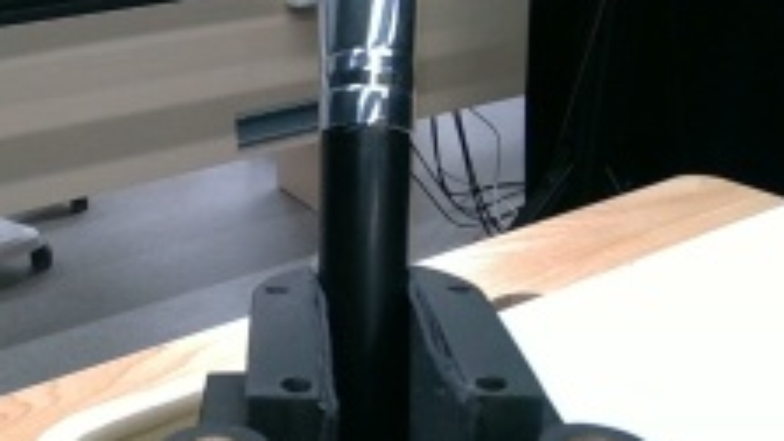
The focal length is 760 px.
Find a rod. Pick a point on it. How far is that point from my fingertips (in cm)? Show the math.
Where the fingertips would meet: at (349, 339), depth ~ 11.4 cm
Rod: at (369, 278), depth ~ 9.9 cm
Forward = object depth - fingertip depth = 9.9 - 11.4 = -1.5 cm
Right of the fingertips ~ 0.1 cm
Down from the fingertips ~ -0.9 cm
Straight-line distance = sqrt(forward**2 + right**2 + down**2) = sqrt((-1.5)**2 + 0.1**2 + (-0.9)**2) = 1.8 cm
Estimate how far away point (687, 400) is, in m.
0.30
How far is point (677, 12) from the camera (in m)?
1.30
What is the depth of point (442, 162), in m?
1.86
